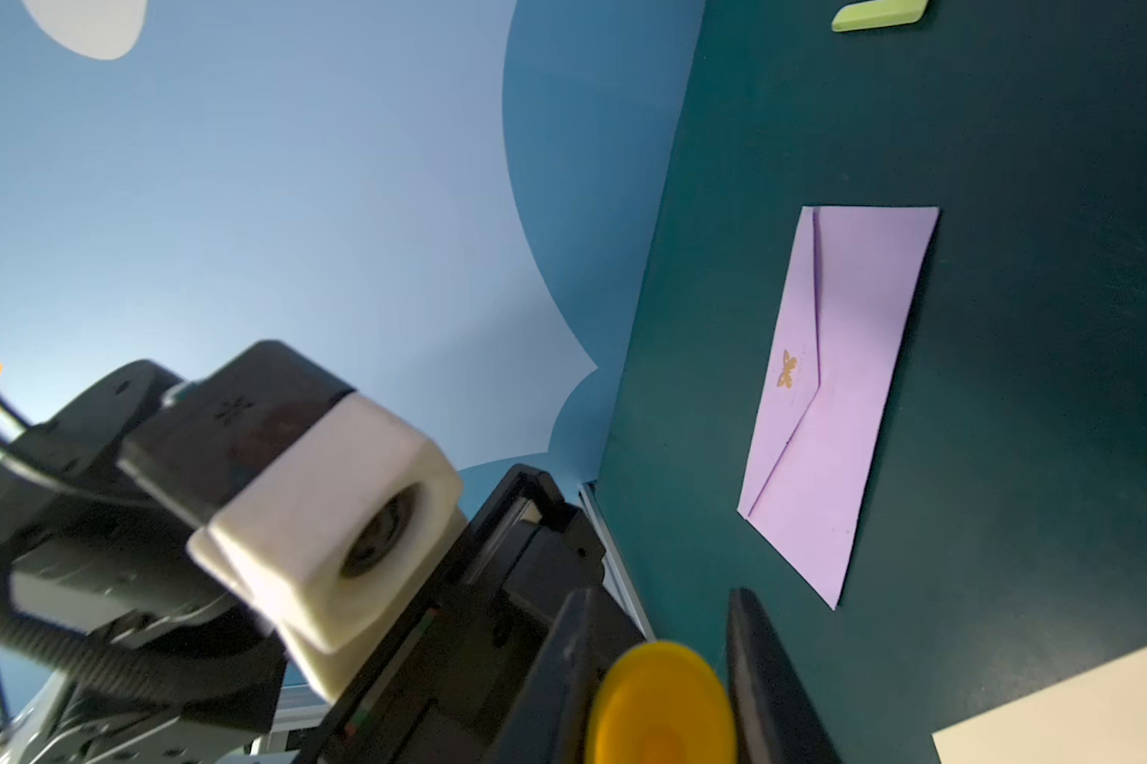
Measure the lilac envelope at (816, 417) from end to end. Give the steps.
Real size ≈ 21.6 cm
Edges: (782, 554), (870, 208)
Size in pixels = √((870 - 782)² + (554 - 208)²) = 357 px
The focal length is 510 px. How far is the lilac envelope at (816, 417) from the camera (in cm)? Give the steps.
Depth = focal length · real size / size in pixels = 510 · 21.6 / 357 = 30.9 cm
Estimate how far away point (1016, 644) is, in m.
0.214
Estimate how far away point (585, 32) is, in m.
0.564
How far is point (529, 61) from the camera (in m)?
0.554
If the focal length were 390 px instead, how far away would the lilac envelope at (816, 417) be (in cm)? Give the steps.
Depth = focal length · real size / size in pixels = 390 · 21.6 / 357 = 23.6 cm
